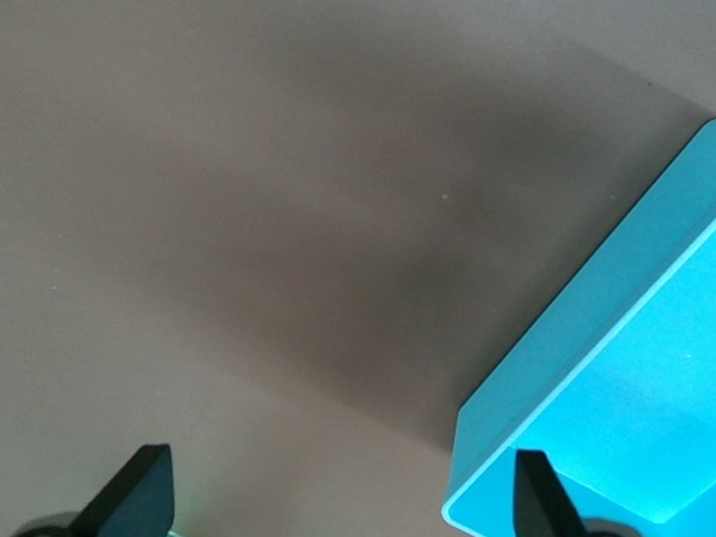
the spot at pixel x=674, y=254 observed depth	0.302 m
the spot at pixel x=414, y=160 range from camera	0.399 m
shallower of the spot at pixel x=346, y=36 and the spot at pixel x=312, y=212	the spot at pixel x=346, y=36
